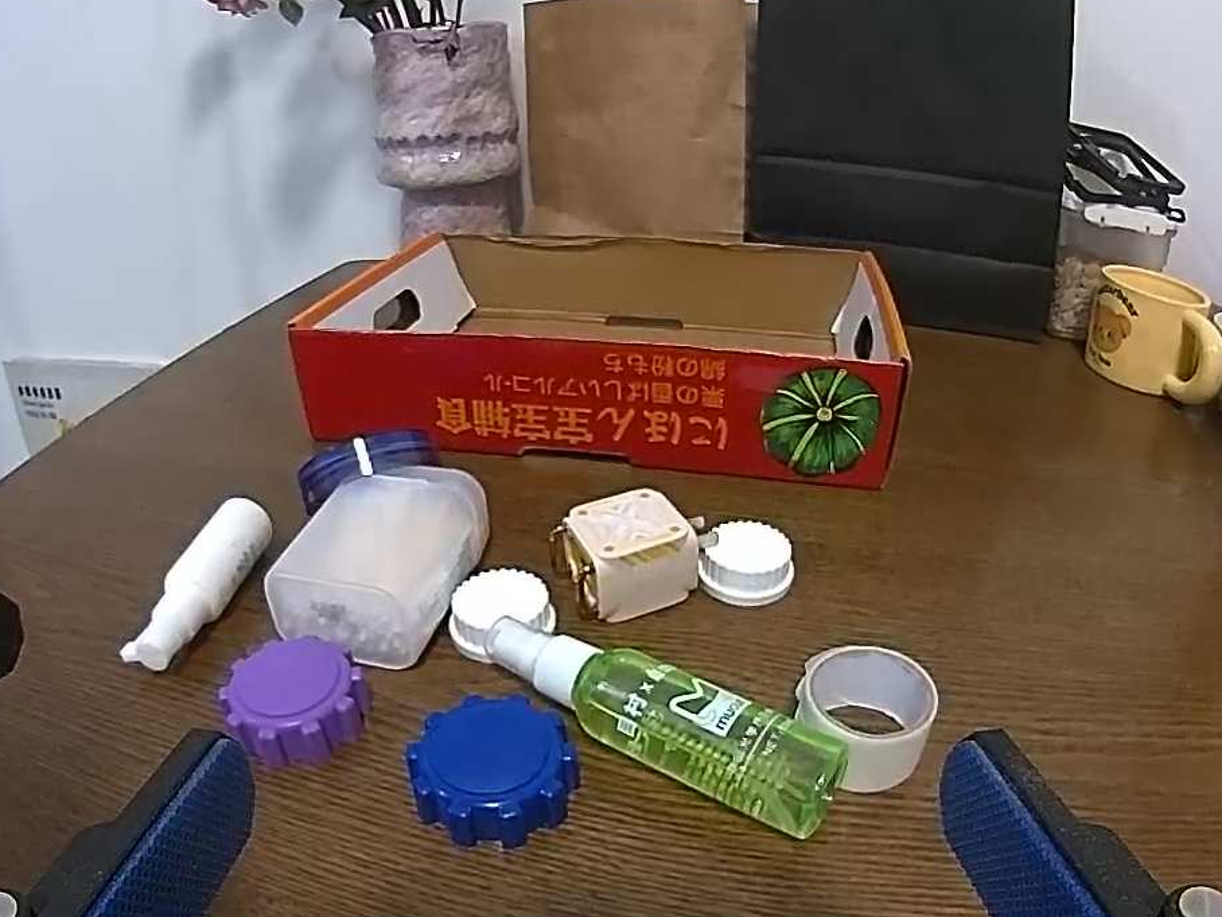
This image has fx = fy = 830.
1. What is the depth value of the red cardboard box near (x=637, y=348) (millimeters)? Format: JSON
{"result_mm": 391}
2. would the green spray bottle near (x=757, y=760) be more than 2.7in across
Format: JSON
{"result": false}
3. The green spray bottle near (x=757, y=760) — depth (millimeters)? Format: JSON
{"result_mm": 226}
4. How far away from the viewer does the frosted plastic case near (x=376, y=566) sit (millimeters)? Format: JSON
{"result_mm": 294}
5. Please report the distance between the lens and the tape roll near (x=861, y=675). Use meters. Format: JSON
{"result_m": 0.270}
